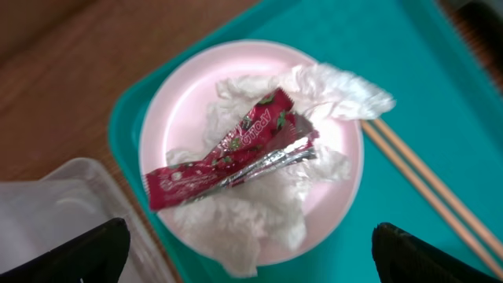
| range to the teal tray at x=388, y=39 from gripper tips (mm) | 220 |
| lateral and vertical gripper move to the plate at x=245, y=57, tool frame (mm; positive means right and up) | -6, 40 |
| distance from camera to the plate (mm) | 229 |
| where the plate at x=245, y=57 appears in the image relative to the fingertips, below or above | above |
